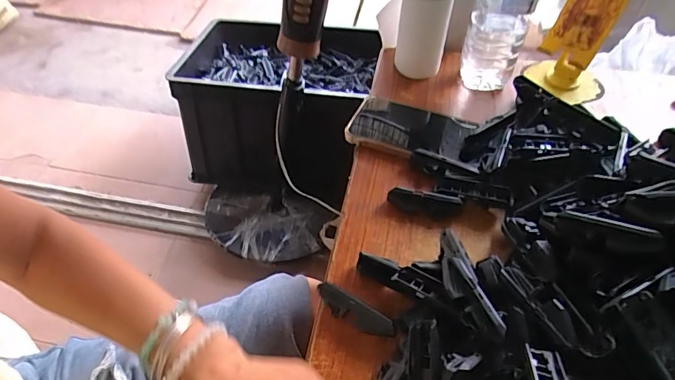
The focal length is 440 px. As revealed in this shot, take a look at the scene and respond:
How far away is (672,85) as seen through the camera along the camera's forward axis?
0.609 m

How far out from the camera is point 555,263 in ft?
1.177

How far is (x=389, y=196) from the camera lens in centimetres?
44.6

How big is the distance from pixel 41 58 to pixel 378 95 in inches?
65.12

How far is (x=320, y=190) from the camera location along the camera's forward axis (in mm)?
1072

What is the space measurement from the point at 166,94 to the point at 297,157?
0.764 metres

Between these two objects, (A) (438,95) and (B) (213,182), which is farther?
(B) (213,182)

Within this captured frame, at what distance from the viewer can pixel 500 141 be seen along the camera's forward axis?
1.554ft

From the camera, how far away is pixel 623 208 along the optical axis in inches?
14.14

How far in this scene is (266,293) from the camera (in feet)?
1.505

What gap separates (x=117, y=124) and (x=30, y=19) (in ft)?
3.043

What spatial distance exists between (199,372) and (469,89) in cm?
47.9

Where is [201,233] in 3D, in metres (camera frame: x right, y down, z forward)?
(-0.357, 0.113, 1.134)

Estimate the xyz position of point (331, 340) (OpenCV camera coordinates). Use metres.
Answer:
(-0.005, 0.124, 0.358)

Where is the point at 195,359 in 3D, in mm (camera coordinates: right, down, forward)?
(-100, 120, 303)

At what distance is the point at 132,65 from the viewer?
67.63 inches

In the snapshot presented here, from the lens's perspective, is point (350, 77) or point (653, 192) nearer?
point (653, 192)

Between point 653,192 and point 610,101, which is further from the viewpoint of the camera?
point 610,101

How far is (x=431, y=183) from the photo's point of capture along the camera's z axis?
1.502ft

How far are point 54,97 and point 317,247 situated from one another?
1.229m

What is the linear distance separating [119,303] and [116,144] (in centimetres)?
129.0

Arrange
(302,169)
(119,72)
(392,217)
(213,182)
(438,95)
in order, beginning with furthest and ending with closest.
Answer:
(119,72) → (213,182) → (302,169) → (438,95) → (392,217)

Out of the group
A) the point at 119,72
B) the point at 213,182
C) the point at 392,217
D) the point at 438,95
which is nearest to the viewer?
the point at 392,217
